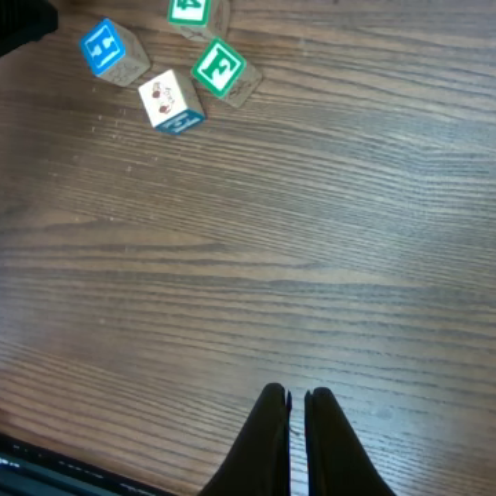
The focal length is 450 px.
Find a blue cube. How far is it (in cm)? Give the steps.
Position in the image: (104, 48)
Endpoints: (92, 73), (135, 35)
Span in pixels = sqrt((135 - 92)^2 + (73 - 35)^2) = 57 px
Real span: about 4.0 cm
Distance from the camera = focal length * real span / span in pixels = 450 * 4.0 / 57 = 31.6 cm
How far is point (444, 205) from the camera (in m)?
0.293
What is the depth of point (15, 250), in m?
0.377
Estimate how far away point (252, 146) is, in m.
0.322
